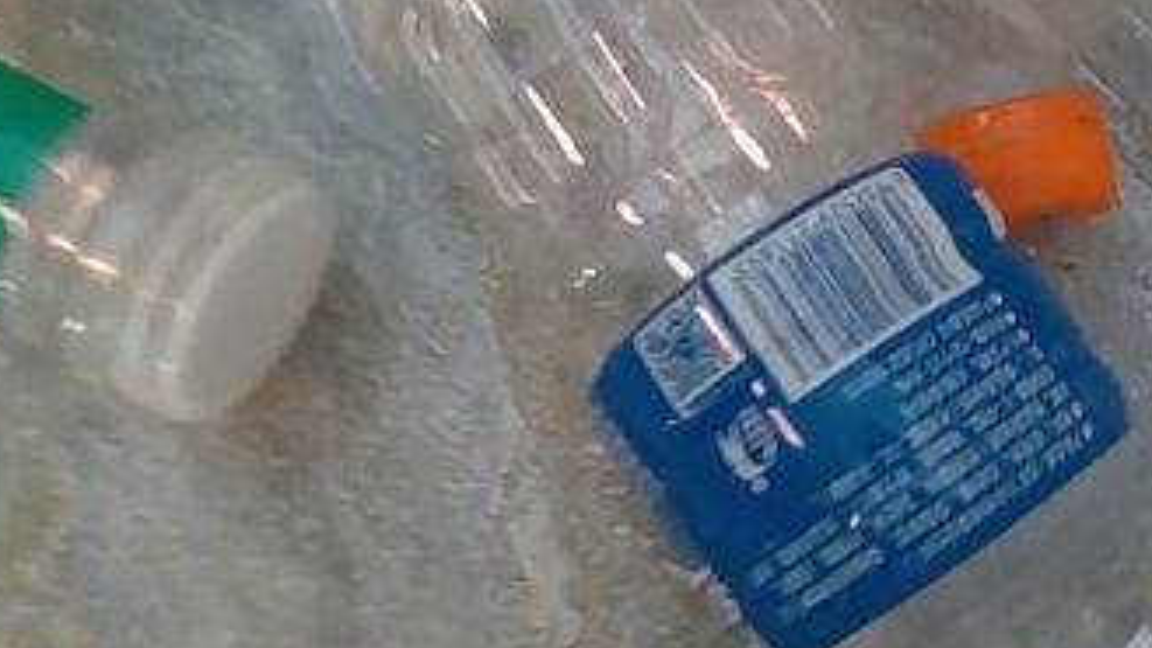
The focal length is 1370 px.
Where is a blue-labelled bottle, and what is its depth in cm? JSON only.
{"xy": [866, 422], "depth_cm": 16.1}
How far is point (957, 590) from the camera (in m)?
0.17
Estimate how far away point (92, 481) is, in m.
0.22
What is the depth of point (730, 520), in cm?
16.6
